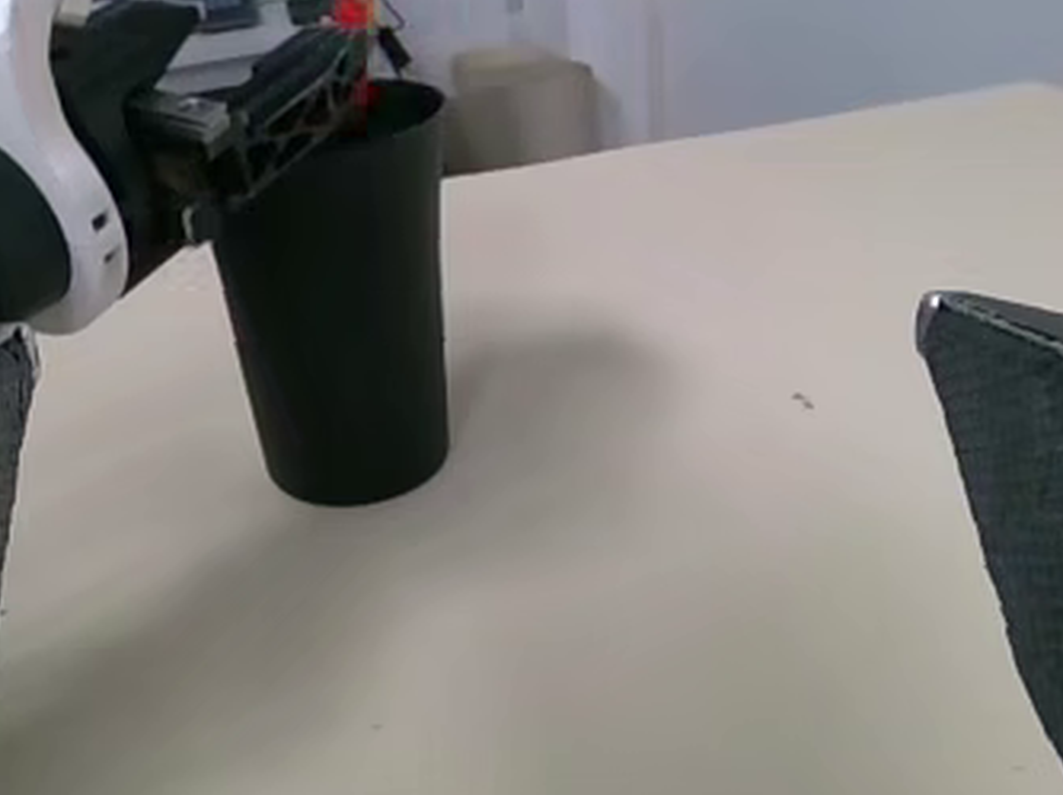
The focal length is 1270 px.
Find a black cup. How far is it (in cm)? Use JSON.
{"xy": [327, 266], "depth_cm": 33.0}
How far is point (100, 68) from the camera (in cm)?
28.3
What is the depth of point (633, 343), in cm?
46.3
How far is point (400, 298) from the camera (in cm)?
34.4
